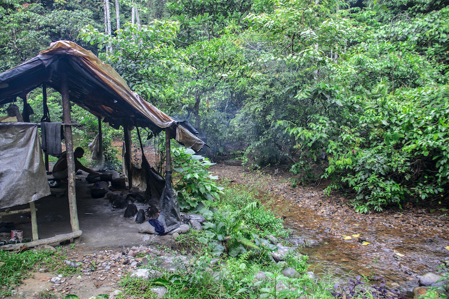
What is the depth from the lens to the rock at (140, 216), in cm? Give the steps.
Edges: (143, 209), (138, 223)
Actual span across the view ≈ 30.0 cm
Apparent span = √((143 − 138)² + (223 − 209)²) = 15 px
Focal length ≈ 270 px
Depth = focal length × actual span / apparent span = 270 × 30.0 / 15 = 540.0 cm
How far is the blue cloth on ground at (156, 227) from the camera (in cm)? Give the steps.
Edges: (151, 218), (163, 234)
Actual span across the view ≈ 37.2 cm
Apparent span = √((163 − 151)² + (234 − 218)²) = 20 px
Depth = focal length × actual span / apparent span = 270 × 37.2 / 20 = 502.2 cm
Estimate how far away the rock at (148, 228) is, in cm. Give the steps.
Edges: (138, 228), (154, 228)
Actual span across the view ≈ 31.4 cm
Apparent span = 154 − 138 = 16 px
Depth = focal length × actual span / apparent span = 270 × 31.4 / 16 = 529.9 cm
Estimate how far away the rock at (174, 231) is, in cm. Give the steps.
Edges: (167, 234), (180, 228)
Actual span across the view ≈ 26.7 cm
Apparent span = √((180 − 167)² + (234 − 228)²) = 14 px
Depth = focal length × actual span / apparent span = 270 × 26.7 / 14 = 514.9 cm
